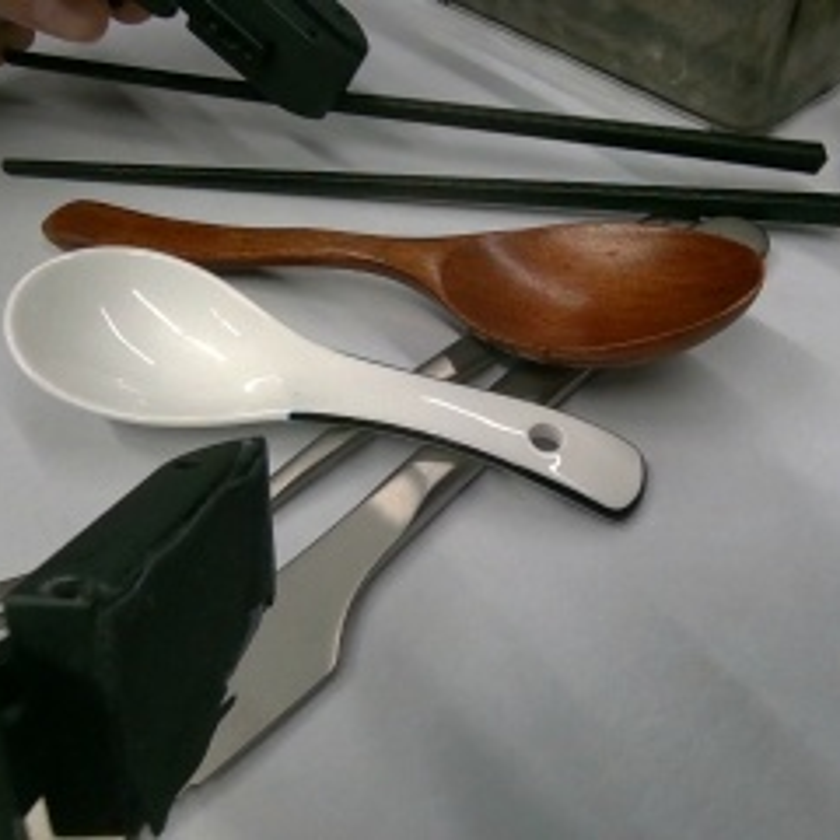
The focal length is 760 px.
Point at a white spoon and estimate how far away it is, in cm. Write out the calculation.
Position in the image: (138, 337)
Opposite edges: (11, 294), (635, 502)
Size in pixels = sqrt((635 - 11)^2 + (502 - 294)^2) = 658 px
Physical size: about 13.5 cm
Depth = focal length * physical size / size in pixels = 760 * 13.5 / 658 = 15.6 cm
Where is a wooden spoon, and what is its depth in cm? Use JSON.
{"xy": [607, 292], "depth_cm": 15.1}
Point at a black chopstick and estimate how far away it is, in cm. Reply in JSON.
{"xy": [771, 152], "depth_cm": 19.3}
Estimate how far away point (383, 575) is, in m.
0.14
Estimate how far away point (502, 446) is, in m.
0.14
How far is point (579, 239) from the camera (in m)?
0.16
